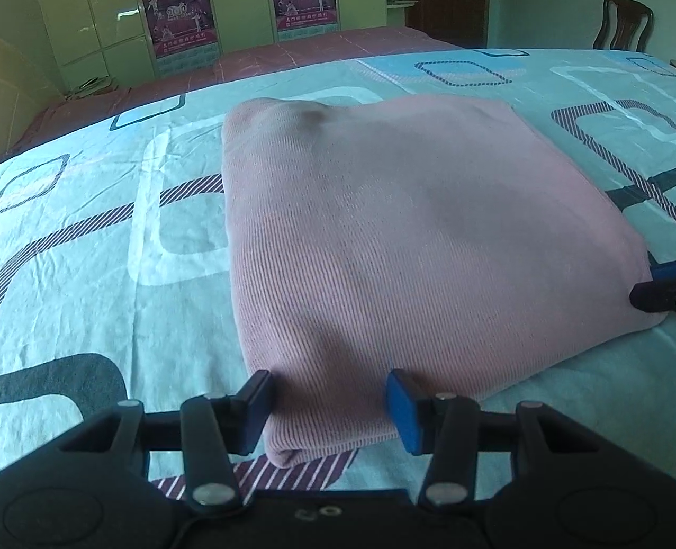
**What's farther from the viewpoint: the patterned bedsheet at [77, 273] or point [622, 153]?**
point [622, 153]

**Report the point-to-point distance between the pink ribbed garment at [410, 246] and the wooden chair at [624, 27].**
2.741m

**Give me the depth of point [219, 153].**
0.334m

